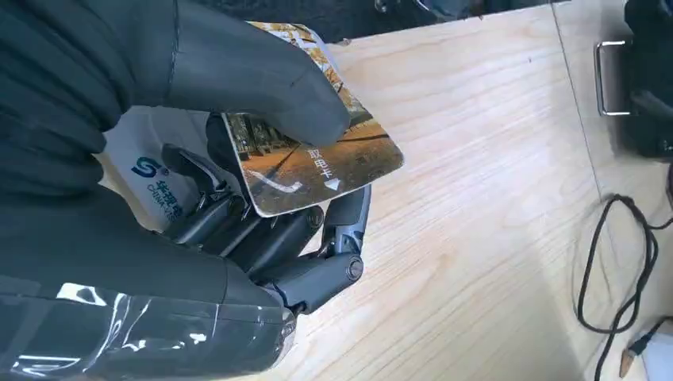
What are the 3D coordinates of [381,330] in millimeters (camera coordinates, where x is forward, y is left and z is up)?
(234, -30, -94)

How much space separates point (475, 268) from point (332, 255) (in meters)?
0.197

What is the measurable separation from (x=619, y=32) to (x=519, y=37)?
8.57 inches

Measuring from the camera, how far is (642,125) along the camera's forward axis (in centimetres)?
38.7

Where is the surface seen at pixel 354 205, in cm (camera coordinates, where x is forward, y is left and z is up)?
(13.7, -0.7, -0.5)

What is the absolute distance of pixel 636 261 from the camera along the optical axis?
0.431 meters

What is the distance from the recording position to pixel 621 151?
1.404ft

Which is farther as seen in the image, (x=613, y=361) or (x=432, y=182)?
(x=613, y=361)

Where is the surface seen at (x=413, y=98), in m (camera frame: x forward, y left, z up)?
(0.259, -0.058, 0.071)

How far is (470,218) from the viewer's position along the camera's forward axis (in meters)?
0.283

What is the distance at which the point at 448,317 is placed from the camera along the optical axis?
0.266m

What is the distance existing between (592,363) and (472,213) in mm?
247

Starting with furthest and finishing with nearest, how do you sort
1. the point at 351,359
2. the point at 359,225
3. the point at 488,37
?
the point at 488,37, the point at 351,359, the point at 359,225

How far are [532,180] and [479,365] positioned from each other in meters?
0.176

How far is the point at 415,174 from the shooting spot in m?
0.257

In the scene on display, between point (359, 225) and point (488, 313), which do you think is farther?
point (488, 313)

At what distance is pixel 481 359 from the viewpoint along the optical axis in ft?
0.923

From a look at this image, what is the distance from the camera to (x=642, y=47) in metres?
0.389

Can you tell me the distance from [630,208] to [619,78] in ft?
0.533

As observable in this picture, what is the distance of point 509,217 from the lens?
0.310 meters

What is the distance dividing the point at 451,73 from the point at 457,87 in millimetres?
13

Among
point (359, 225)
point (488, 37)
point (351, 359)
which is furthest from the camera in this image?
point (488, 37)

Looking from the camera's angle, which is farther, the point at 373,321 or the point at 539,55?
the point at 539,55
